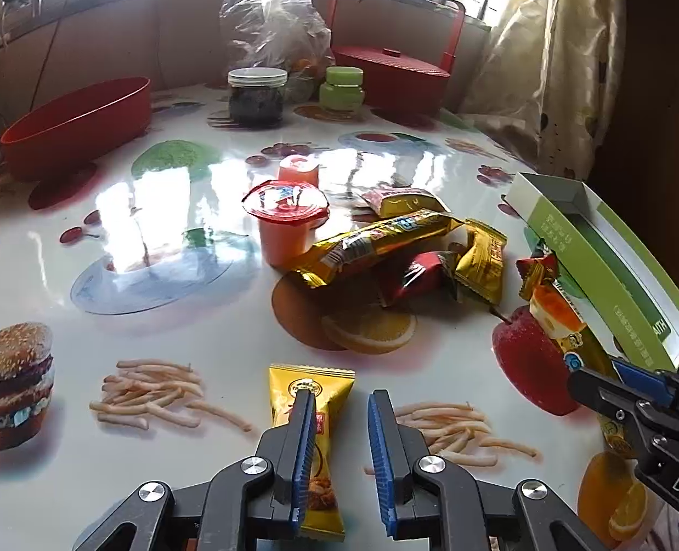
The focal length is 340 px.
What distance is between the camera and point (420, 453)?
81 millimetres

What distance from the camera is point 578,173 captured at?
25.64 inches

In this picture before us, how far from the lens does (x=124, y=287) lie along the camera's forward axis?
6.90 inches

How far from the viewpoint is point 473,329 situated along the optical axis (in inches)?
7.64

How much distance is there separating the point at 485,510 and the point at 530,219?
0.995 feet

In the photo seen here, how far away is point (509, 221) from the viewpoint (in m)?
0.29

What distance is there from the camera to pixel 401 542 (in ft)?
0.35

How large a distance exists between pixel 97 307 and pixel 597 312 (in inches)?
14.73

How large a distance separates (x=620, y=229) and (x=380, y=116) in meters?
0.35

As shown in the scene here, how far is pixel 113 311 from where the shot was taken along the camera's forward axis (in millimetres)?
162

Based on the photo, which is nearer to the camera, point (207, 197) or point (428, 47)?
point (207, 197)

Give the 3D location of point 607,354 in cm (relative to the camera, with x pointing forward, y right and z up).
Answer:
(13.7, 14.6, -3.8)

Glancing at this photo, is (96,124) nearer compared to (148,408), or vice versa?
(148,408)

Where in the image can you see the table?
(67, 474)

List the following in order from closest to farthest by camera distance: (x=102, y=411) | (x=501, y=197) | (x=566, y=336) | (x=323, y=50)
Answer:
(x=102, y=411) < (x=566, y=336) < (x=501, y=197) < (x=323, y=50)

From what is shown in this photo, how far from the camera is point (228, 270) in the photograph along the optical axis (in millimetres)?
196

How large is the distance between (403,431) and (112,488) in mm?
128

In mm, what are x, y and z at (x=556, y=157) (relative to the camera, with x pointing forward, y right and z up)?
(643, 508, 295)
